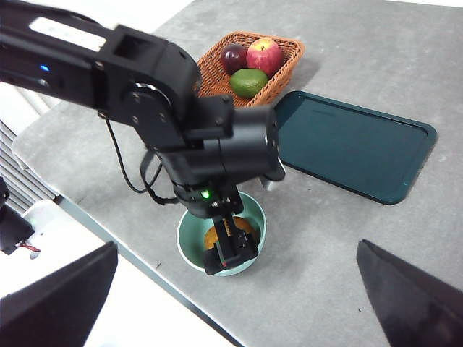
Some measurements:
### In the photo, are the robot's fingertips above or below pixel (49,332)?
above

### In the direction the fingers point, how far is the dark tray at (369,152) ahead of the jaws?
around 38.1 centimetres

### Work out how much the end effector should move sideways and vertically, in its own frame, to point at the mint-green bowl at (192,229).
6.3 centimetres left, 16.6 centimetres down

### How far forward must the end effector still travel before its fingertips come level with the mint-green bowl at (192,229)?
around 29.0 centimetres

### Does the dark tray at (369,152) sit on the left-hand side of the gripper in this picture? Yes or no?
no

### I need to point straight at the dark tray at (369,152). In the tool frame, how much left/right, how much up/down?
20.5 centimetres right, 8.2 centimetres down

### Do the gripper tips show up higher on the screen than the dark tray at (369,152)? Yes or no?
no

